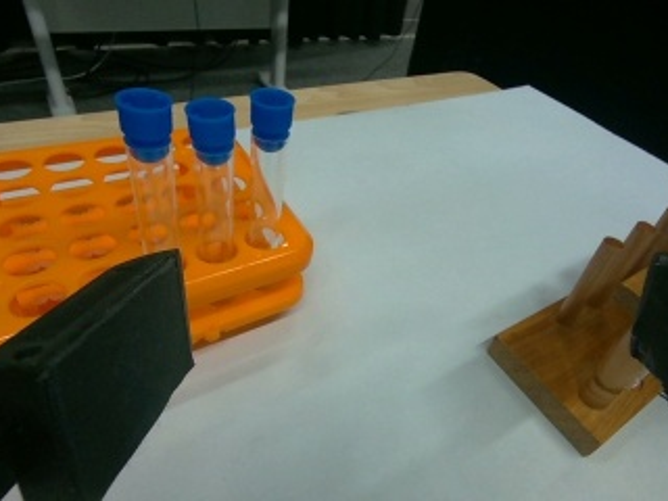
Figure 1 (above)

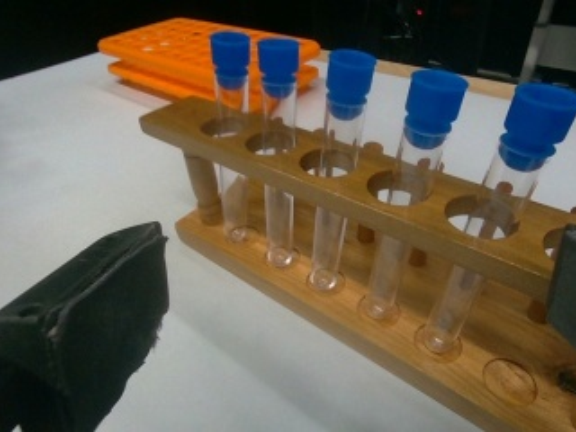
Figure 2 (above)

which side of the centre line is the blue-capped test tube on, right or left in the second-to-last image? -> Left
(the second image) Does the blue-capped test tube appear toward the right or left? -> Right
